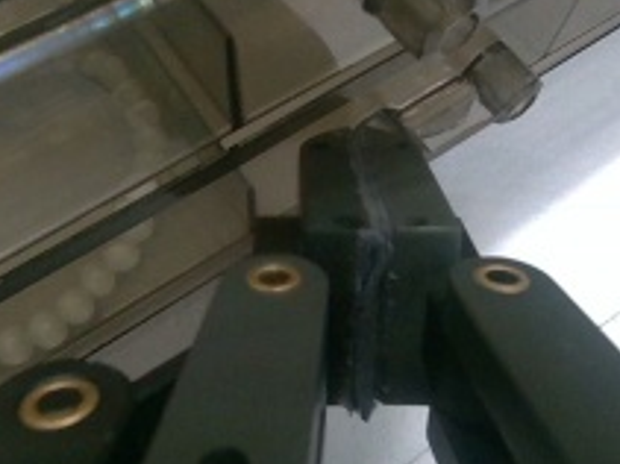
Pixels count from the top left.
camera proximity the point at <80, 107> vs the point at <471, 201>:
The point at <80, 107>
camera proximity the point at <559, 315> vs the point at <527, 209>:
The point at <559, 315>
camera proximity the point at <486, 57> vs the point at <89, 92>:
The point at <89, 92>
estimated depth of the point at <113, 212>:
83mm
